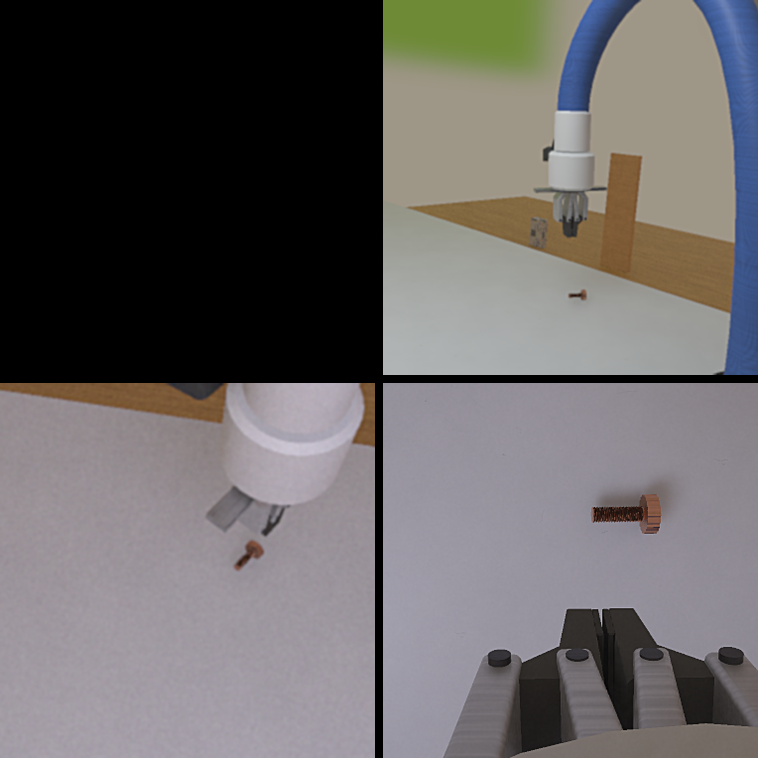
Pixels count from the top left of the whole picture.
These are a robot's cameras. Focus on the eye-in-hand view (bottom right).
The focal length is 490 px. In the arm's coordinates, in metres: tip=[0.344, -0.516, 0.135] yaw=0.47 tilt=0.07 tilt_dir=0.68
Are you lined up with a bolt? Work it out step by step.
Bolt: pixel (639, 513)
Going straight down, the gripper lands at: (562, 541)
Gap right in the picture ≈ 0.035 m
Gap up in the picture ≈ 0.017 m
Picture right, in the arm's axes = (cos(yaw), sin(yaw)) = (cos(0.47), sin(0.47)) = (0.892, 0.453)
Picture up, in the arm's axes = (-sin(yaw), cos(yaw)) = (-0.453, 0.892)
Move = gap right × picture right + gap up × picture up = 0.035 × (0.892, 0.453) + 0.017 × (-0.453, 0.892) = (0.024, 0.031) m
New position = tip + move = (0.344, -0.516) + (0.024, 0.031) = (0.368, -0.485) m
Distance to move = √(0.024² + 0.031²) = 0.039 m
Lined up (within 0.02 m)? 0.039 ≥ 0.02, so no
